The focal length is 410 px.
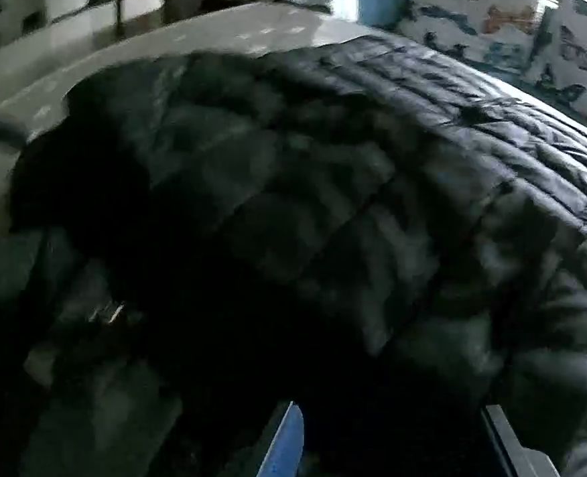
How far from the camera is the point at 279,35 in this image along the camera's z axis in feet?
1.701

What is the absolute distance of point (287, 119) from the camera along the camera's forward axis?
8.38 inches

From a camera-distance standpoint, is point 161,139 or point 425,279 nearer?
point 425,279

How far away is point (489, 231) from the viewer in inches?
5.86

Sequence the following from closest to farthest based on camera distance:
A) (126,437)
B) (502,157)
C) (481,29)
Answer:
(126,437) < (502,157) < (481,29)

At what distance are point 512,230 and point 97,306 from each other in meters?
0.178

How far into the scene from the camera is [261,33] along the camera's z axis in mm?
525

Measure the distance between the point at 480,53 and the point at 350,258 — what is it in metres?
1.498

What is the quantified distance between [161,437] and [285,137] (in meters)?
0.145

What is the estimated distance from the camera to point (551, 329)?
4.74 inches

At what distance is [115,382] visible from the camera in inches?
5.74

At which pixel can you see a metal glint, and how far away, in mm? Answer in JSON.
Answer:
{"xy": [112, 311], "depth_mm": 166}

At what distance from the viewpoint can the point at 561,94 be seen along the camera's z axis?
1.156 metres

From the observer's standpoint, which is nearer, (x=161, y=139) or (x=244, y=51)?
(x=161, y=139)

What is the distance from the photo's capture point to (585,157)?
0.295 m

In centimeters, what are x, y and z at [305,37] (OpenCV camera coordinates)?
(0.4, -27.6, 51.6)

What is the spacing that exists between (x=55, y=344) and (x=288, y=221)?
0.380ft

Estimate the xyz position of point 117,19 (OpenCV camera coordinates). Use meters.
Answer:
(-1.320, -1.551, 2.405)
